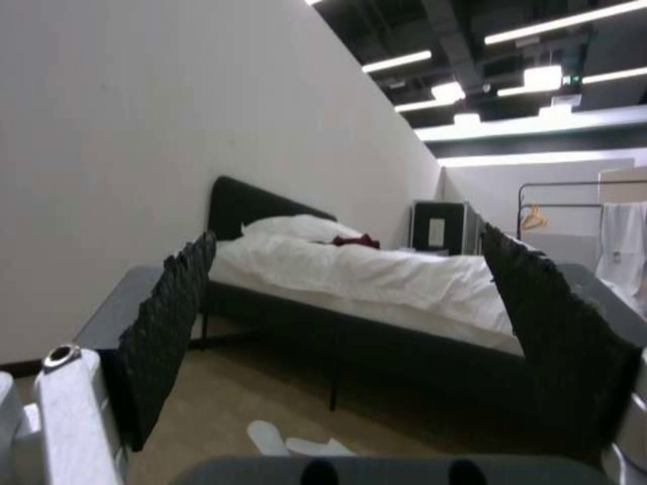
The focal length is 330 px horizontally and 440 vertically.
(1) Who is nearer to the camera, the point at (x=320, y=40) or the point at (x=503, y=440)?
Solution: the point at (x=503, y=440)
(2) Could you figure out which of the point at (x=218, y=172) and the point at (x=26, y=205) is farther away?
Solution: the point at (x=218, y=172)
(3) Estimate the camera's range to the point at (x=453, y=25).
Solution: about 15.1 feet
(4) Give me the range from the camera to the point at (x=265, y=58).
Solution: about 7.2 feet
